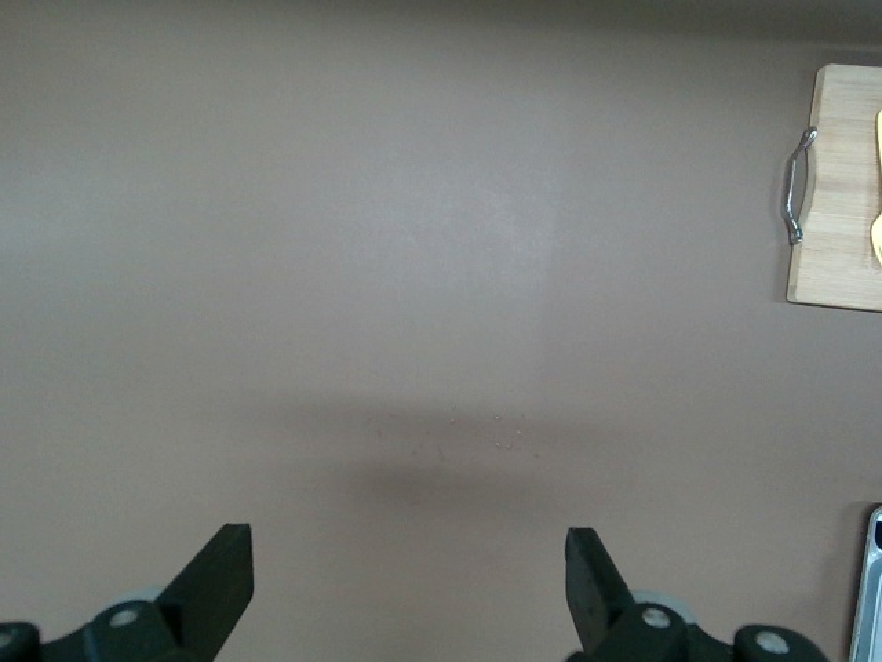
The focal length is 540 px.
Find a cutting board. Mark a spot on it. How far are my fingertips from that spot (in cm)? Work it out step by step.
Where the fingertips would meet: at (411, 539), depth ≈ 16.4 cm
Cutting board: at (834, 265), depth ≈ 54.0 cm
Ahead = object depth − fingertip depth = 54.0 − 16.4 = 37.6 cm
Right of the fingertips ≈ 40.7 cm
Down from the fingertips ≈ -13.5 cm
Distance = √(ahead² + right² + down²) = √(37.6² + 40.7² + (-13.5)²) = 57.0 cm
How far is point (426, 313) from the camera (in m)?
0.569
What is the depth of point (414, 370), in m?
0.574
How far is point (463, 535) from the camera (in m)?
0.586
